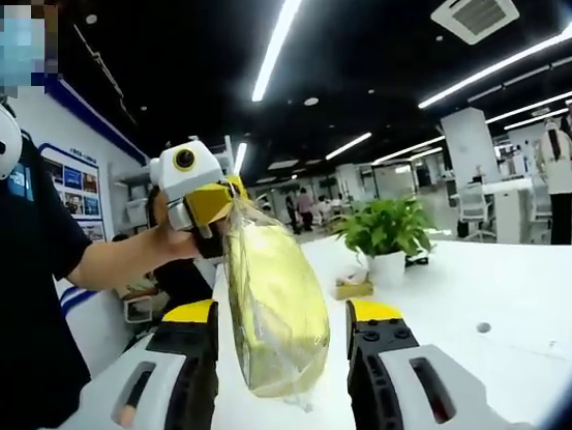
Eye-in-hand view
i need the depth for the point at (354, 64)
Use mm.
The camera is 2283 mm from the point at (354, 64).
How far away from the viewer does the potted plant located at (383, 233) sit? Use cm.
Somewhere near 64.3 cm.
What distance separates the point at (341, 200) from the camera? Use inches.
That's 208.2 in.
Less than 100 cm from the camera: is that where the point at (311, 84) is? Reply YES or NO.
NO.
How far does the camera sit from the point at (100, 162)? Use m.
The depth is 1.725 m.
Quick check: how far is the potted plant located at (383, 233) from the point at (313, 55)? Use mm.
Best guess: 2396 mm.
